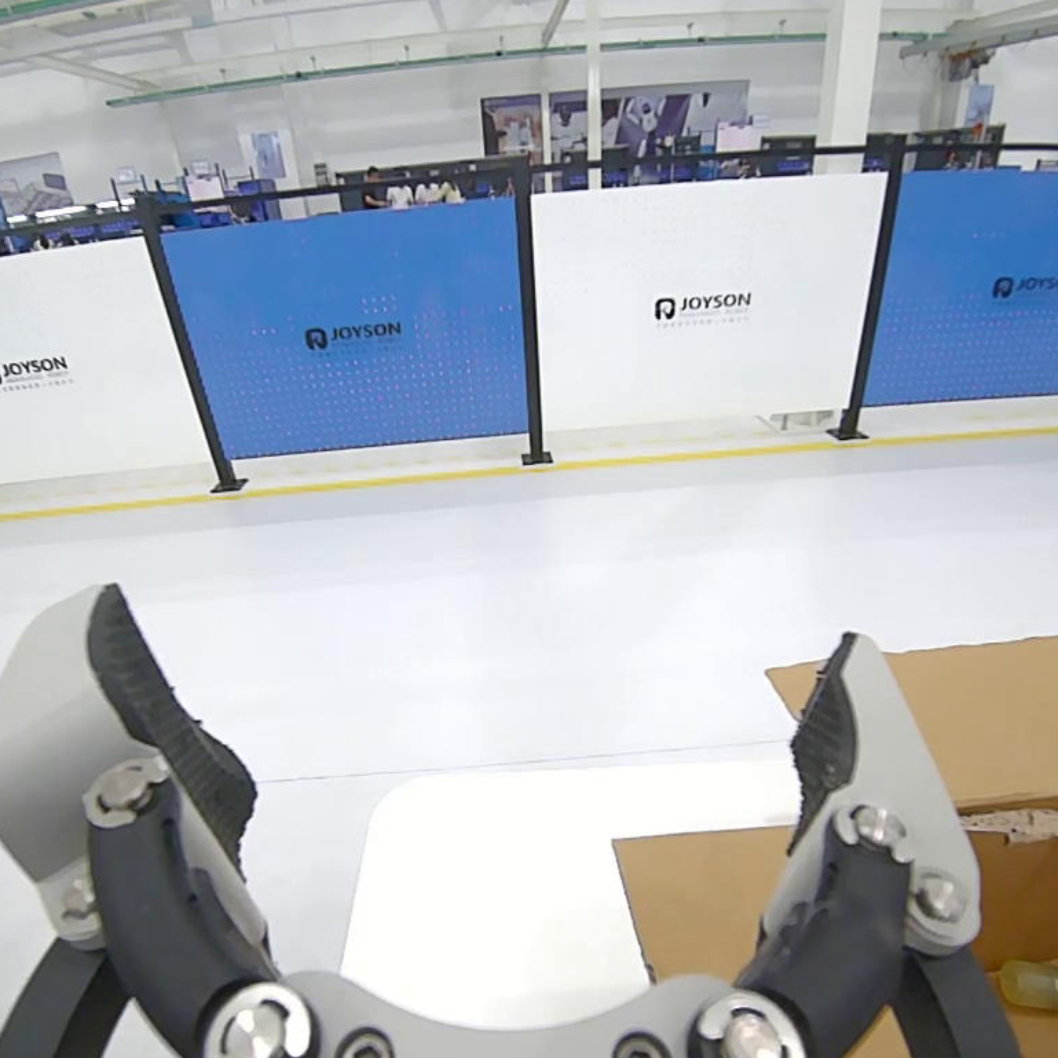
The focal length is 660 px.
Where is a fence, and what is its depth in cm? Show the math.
Pixel: (732, 285)
Endpoints: (509, 163), (532, 462)
Size in the image = √((532 − 509)² + (462 − 163)²) = 300 px
Actual size ≈ 116.2 cm
Distance from the camera = focal length × actual size ÷ size in the image = 660 × 116.2 ÷ 300 = 255.6 cm
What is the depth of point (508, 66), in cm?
817.2
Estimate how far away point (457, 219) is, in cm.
250.0
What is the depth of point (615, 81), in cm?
830.7
